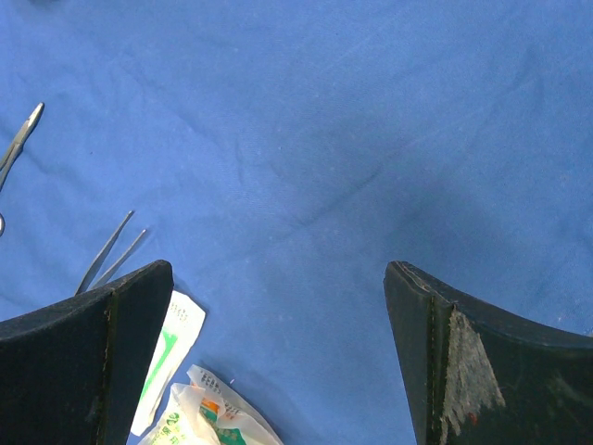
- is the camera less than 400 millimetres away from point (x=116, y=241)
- Yes.
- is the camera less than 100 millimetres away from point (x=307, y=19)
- No.
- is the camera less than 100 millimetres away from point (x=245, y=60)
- No.
